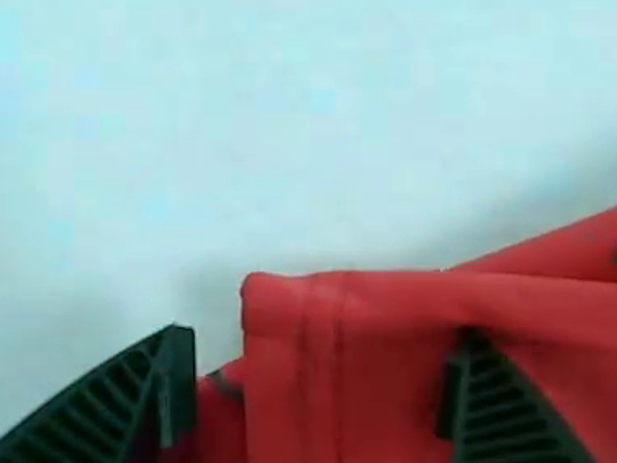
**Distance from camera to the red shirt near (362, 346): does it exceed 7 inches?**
No

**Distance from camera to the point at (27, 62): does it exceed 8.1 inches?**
No

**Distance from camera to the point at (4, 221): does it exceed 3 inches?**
Yes

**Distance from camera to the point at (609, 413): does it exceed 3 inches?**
Yes

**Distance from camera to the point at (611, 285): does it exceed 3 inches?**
Yes

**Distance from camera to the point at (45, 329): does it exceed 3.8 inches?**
Yes

